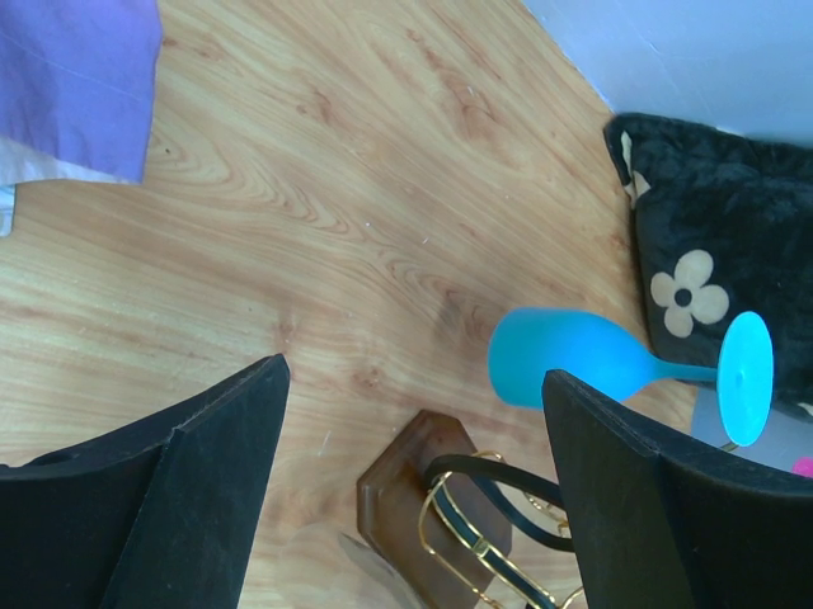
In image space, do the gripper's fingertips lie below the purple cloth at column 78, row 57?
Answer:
Yes.
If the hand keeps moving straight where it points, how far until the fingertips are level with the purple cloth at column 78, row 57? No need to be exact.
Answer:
181 millimetres or so.
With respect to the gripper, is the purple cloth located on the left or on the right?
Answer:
Looks like left.
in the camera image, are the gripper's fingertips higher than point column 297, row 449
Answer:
Yes.
